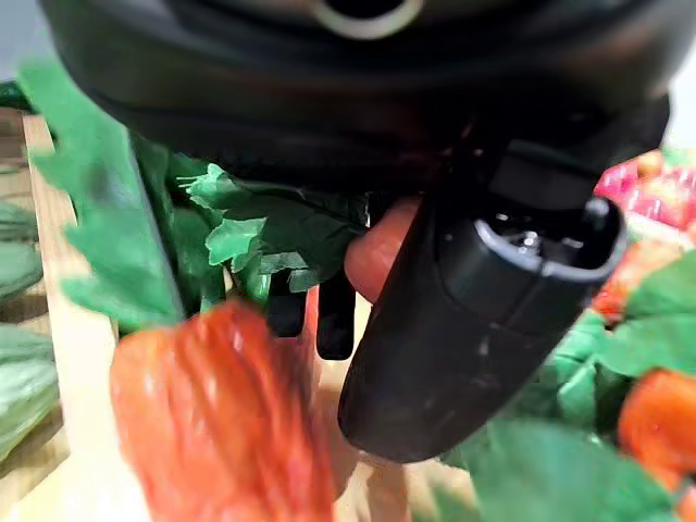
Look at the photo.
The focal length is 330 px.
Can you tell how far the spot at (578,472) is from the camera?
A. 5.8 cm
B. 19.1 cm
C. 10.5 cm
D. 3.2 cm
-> C
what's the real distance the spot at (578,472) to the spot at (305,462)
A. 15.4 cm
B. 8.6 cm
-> B
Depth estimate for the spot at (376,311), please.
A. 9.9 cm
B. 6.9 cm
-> B
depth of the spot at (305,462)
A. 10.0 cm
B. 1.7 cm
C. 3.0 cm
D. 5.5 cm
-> A
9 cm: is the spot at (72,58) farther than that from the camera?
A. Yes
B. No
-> B
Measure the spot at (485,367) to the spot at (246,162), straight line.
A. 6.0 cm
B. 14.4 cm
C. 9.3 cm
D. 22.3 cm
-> A
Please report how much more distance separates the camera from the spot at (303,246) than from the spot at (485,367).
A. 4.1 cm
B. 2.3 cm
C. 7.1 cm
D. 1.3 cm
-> A
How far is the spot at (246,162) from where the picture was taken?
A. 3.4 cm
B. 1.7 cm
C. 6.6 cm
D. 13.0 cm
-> C
